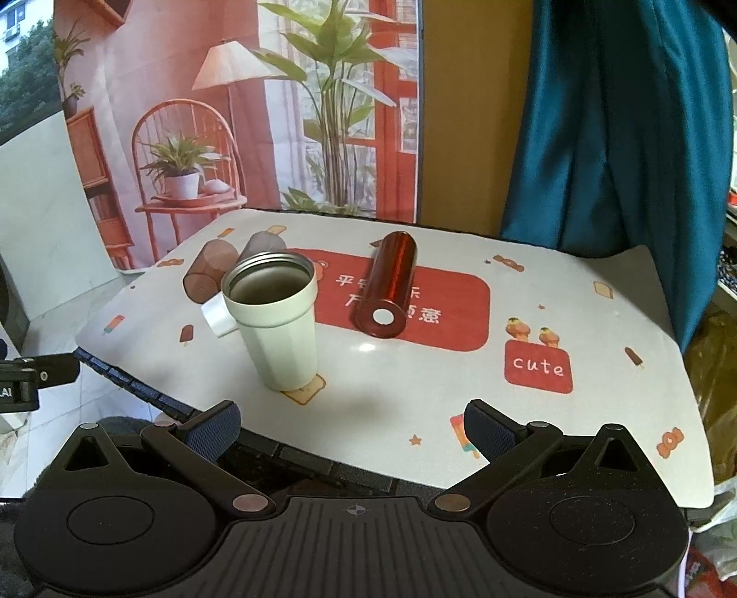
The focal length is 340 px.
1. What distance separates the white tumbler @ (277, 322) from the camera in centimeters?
29.9 centimeters.
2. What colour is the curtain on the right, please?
Teal blue
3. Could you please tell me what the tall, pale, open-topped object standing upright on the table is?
A cup or tumbler
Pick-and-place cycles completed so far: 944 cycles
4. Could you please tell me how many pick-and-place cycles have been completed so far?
So far, 944 cycles have been completed.
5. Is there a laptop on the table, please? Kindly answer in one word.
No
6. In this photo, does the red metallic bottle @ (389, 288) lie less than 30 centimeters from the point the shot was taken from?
No.
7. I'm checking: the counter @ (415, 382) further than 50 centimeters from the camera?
No.
